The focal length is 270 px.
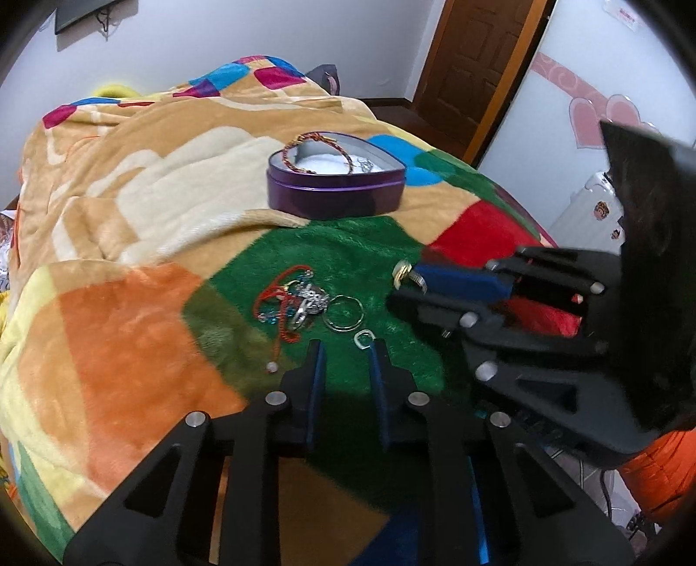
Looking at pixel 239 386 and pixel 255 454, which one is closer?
pixel 255 454

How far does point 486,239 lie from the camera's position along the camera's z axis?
192 millimetres

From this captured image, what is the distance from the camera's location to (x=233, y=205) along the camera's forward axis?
7.23 inches

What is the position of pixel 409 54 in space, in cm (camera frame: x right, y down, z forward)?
(45.5, -170.7, 143.6)

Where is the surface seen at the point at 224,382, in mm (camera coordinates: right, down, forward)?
(-53, 43, 100)

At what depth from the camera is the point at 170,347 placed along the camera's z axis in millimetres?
97

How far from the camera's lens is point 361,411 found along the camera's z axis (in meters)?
0.109

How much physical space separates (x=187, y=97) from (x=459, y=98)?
74.00 inches

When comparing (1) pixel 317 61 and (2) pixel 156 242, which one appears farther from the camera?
(1) pixel 317 61

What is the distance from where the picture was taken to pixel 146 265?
0.137 m

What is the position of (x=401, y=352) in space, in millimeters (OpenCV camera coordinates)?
(27, 36, 131)

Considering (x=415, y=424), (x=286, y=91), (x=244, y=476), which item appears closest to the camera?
(x=244, y=476)

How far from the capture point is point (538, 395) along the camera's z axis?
0.224 feet

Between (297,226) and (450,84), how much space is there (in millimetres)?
2021

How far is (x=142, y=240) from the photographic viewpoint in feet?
0.498

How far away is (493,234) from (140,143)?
36.3 cm

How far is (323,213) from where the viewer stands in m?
0.174

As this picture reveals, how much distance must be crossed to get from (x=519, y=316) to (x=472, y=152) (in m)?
1.156

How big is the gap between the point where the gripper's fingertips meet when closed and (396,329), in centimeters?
2.8

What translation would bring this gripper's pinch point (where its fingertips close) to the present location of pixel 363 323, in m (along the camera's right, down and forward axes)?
(0.008, -0.012, 0.010)

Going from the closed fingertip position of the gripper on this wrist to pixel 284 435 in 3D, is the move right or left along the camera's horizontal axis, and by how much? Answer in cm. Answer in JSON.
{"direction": "left", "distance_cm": 1.8}

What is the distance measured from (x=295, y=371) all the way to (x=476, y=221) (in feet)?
0.602

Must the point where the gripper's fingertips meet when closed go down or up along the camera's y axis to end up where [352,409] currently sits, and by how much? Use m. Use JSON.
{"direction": "down", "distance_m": 0.022}

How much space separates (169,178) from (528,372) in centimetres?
28.8

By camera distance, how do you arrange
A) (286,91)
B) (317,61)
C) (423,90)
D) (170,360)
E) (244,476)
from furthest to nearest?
(423,90) > (317,61) > (286,91) > (170,360) > (244,476)

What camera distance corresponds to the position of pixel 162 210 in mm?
171

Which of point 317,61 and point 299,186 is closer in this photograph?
point 299,186
